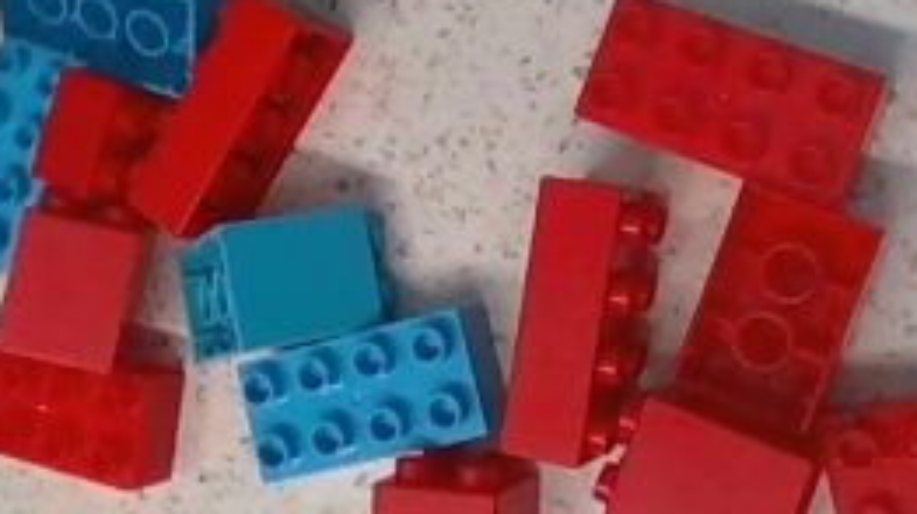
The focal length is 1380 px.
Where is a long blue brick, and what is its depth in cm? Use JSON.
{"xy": [411, 386], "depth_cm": 33.4}
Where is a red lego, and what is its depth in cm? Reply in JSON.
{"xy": [768, 110], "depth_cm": 30.2}
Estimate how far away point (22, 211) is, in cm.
37.8
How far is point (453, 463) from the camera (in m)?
0.329
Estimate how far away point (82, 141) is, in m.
0.361
